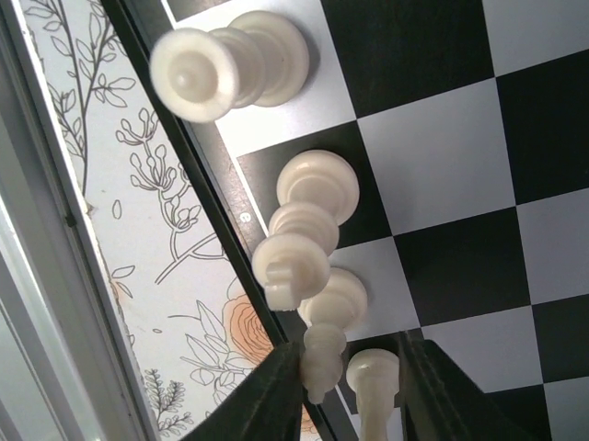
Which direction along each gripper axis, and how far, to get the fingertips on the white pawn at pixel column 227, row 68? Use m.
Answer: left by 0.018; up by 0.068; back by 0.015
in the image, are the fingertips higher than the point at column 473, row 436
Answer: yes
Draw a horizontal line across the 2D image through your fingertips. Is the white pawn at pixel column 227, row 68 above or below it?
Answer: above
